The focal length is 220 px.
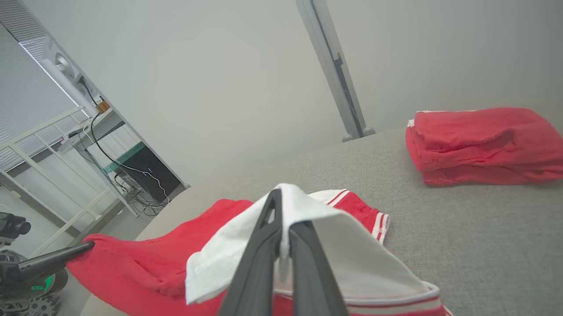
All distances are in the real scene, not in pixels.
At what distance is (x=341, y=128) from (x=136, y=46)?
830 mm

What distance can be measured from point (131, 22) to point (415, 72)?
96.1 centimetres

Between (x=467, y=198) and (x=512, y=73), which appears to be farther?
(x=512, y=73)

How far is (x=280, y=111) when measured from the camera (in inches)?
31.70

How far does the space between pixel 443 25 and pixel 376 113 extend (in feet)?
0.931

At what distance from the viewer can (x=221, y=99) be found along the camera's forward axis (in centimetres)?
84.6

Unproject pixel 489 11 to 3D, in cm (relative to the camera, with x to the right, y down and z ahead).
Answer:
(50.1, -35.1, 49.0)

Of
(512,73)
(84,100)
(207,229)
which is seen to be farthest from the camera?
(84,100)

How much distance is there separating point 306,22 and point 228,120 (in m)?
0.462

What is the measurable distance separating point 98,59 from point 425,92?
125.4 cm

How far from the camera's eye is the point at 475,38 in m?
0.530

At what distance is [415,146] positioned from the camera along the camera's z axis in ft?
0.994

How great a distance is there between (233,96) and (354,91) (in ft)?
1.426

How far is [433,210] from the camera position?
0.832 ft

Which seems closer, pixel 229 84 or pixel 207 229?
pixel 207 229

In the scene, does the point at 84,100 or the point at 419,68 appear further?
the point at 84,100

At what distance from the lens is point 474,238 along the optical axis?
210mm

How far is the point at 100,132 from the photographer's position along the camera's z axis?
1.188 meters

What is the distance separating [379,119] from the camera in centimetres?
73.3

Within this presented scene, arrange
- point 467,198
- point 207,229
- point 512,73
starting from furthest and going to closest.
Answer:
point 512,73, point 207,229, point 467,198

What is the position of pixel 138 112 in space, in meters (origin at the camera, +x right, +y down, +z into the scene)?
(-0.669, -0.211, 1.014)

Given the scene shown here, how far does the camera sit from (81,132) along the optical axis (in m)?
1.220

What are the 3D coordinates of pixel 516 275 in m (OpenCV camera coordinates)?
(0.199, 0.101, 0.171)
